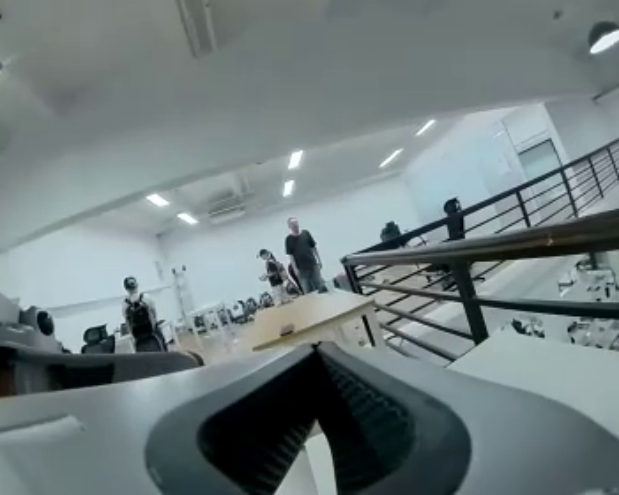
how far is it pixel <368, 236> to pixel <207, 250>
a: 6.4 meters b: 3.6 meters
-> b
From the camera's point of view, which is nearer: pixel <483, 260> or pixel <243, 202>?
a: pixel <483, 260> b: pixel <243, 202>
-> a
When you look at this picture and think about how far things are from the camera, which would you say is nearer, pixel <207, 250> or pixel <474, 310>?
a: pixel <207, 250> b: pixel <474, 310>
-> b
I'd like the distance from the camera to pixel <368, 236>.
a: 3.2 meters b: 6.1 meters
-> b
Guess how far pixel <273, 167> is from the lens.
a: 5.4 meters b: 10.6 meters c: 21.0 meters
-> a
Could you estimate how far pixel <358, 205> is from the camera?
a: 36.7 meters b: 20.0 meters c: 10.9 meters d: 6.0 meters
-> d
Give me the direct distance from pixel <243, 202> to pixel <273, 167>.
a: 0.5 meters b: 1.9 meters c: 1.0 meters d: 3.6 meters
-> c
